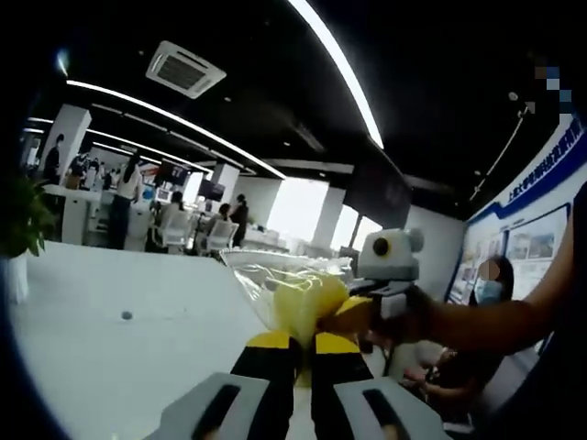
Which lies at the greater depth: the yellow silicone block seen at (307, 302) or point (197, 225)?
point (197, 225)
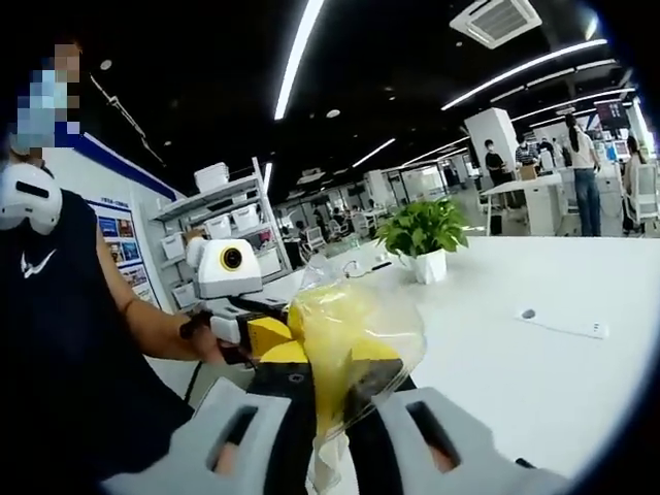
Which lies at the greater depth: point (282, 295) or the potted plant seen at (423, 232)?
point (282, 295)
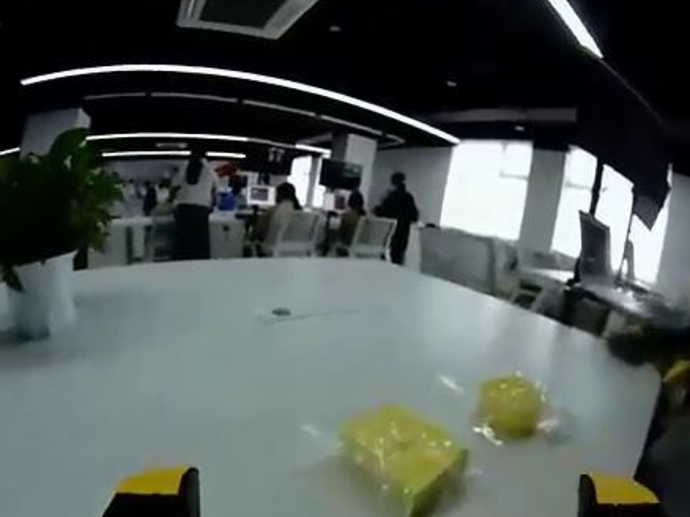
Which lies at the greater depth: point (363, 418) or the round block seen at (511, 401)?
round block seen at (511, 401)
